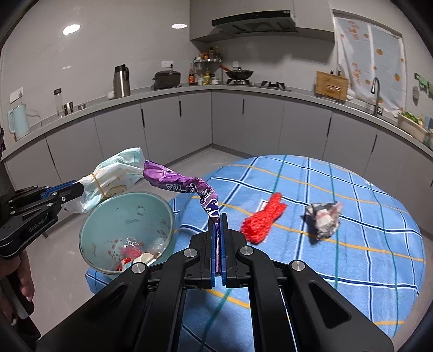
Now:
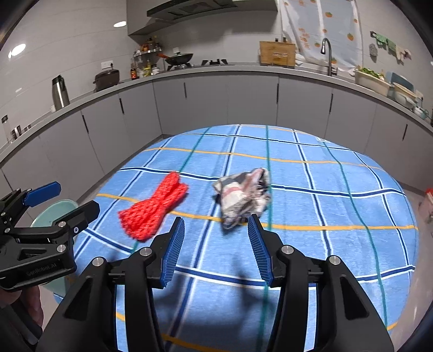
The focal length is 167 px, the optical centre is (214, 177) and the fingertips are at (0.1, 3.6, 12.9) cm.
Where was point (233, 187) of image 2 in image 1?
[324, 212]
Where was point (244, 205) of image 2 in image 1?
[331, 225]
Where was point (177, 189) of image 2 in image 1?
[281, 207]
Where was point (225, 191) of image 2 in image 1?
[319, 214]
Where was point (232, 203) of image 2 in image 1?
[325, 223]
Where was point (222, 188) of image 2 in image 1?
[316, 212]
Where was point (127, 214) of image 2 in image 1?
[252, 222]
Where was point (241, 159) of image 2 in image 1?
[315, 189]
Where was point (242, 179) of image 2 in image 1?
[329, 207]
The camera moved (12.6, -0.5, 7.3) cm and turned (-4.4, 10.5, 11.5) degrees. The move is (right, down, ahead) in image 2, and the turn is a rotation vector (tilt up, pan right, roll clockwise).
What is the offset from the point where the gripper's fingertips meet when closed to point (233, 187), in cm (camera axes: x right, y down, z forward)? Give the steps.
Same point in image 1: (324, 212)
Lens distortion: too large to triangulate
Estimated depth ~ 19.7 cm
Right of the camera = (x - centre x) * depth / focal length = (233 - 214) * 19.7 / 167 = 2.2 cm
Down from the camera = (y - centre y) * depth / focal length = (187 - 177) * 19.7 / 167 = 1.2 cm
From the fingertips = (right, down, depth) - fingertips = (2.2, 1.2, 19.7) - (0.1, 3.6, 12.9) = (2.1, -2.4, 6.8) cm
If I closed now, would that point be between the fingertips? no
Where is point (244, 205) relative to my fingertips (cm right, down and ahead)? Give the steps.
Same point in image 1: (331, 225)
Lens distortion: too large to triangulate
Estimated depth ~ 18.1 cm
Right of the camera ~ 3.4 cm
Down from the camera ~ 3.1 cm
From the fingertips = (right, down, depth) - fingertips = (3.4, 3.1, 18.1) - (0.1, 3.6, 12.9) = (3.3, -0.5, 5.2) cm
If I closed now, would that point be between the fingertips? no
